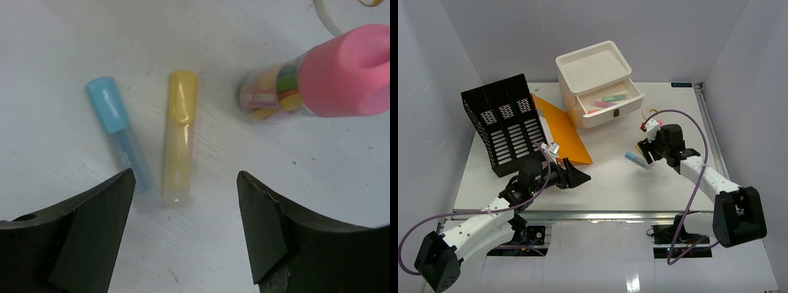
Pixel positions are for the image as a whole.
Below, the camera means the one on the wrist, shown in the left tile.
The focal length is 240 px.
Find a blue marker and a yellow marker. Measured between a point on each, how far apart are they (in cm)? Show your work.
Blue marker: at (119, 137), depth ≈ 19.1 cm
Yellow marker: at (178, 137), depth ≈ 20.3 cm
Difference across the image ≈ 4.7 cm
Depth difference = 20.3 - 19.1 = 1.2 cm
Distance = √(difference across the image² + depth difference²) = √(4.7² + 1.2²) = 4.9 cm
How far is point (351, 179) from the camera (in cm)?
25.2
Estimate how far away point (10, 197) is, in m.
0.194
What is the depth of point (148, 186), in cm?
20.5
